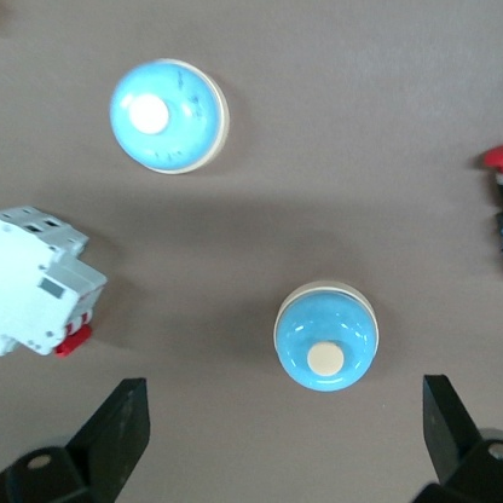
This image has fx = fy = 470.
Q1. Which direction, right or left, takes the gripper closer to the white breaker?
[A] left [B] right
A1. [A] left

Q2. Is the gripper's fingertip position short of the white breaker after moving 0.05 metres forward?
[A] Yes [B] No
A2. [A] Yes

